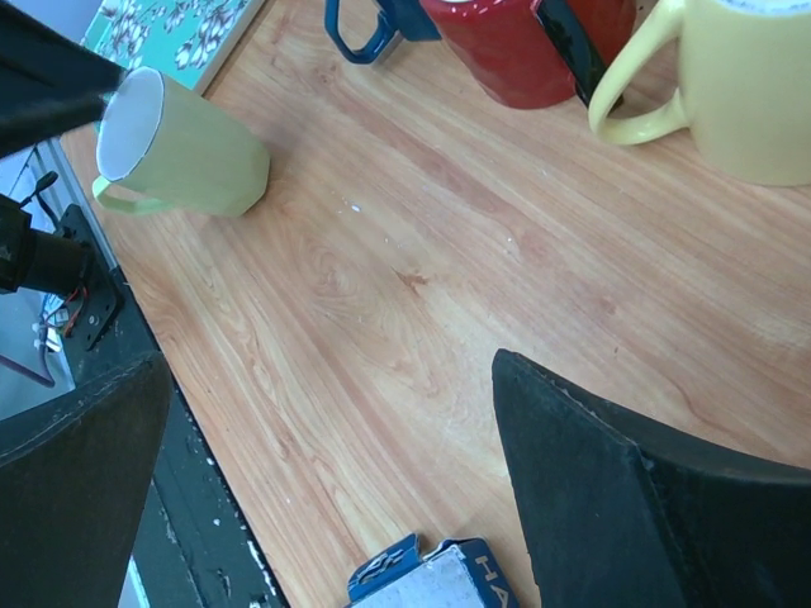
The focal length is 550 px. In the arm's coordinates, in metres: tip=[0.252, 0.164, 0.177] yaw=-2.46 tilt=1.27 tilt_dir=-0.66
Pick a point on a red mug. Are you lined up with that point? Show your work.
Red mug: pixel (536, 47)
Going straight down, the gripper lands at: (517, 416)
Error right in the picture ≈ 0.048 m
Error up in the picture ≈ 0.165 m
Picture right, in the arm's axes = (cos(yaw), sin(yaw)) = (cos(-2.46), sin(-2.46)) = (-0.777, -0.630)
Picture up, in the arm's axes = (-sin(yaw), cos(yaw)) = (0.630, -0.777)
Move = error right × picture right + error up × picture up = 0.048 × (-0.777, -0.630) + 0.165 × (0.630, -0.777) = (0.067, -0.158) m
New position = tip + move = (0.252, 0.164) + (0.067, -0.158) = (0.319, 0.006) m
Length of the move = √(0.067² + (-0.158)²) = 0.172 m
Lined up (within 0.02 m)? 0.172 ≥ 0.02, so no
